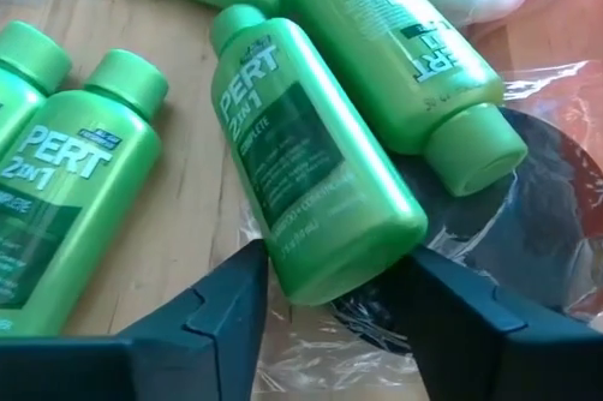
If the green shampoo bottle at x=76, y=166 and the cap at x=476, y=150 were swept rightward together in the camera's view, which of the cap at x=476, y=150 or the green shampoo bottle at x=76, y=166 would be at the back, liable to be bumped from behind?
The green shampoo bottle.
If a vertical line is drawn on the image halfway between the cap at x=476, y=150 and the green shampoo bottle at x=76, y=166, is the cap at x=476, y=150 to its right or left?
Right.
